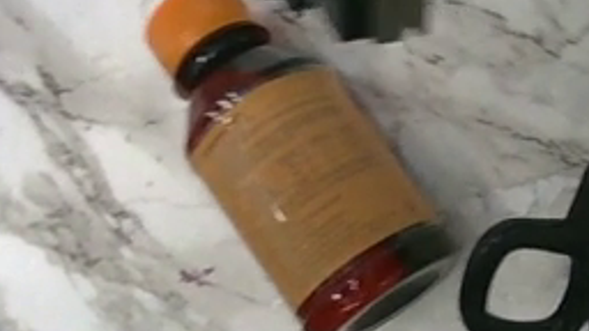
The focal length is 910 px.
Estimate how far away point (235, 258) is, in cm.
28.2
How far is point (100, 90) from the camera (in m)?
0.300
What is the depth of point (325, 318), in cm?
21.6
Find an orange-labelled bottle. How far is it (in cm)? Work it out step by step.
Location: (300, 168)
Opposite edges: (217, 198), (355, 106)
Span in pixels = √((355 - 217)² + (198 - 106)²) = 166 px
Physical span ≈ 4.2 cm
Distance = focal length × physical span / span in pixels = 910 × 4.2 / 166 = 23.0 cm
